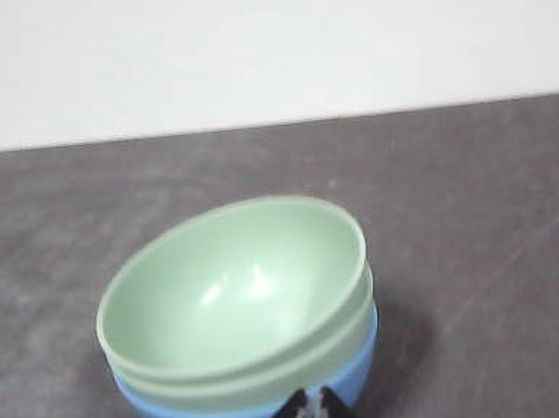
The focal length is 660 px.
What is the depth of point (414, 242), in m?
0.50
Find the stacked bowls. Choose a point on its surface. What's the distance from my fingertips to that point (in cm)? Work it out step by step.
Where the fingertips would meet: at (313, 405), depth ≈ 13.4 cm
Stacked bowls: at (236, 326), depth ≈ 39.3 cm
Ahead = object depth - fingertip depth = 39.3 - 13.4 = 25.9 cm
Right of the fingertips ≈ -4.6 cm
Down from the fingertips ≈ 0.3 cm
Total distance = sqrt(ahead^2 + right^2 + down^2) = sqrt(25.9^2 + (-4.6)^2 + 0.3^2) = 26.3 cm
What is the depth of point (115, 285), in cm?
34.2
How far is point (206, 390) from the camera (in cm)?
27.7
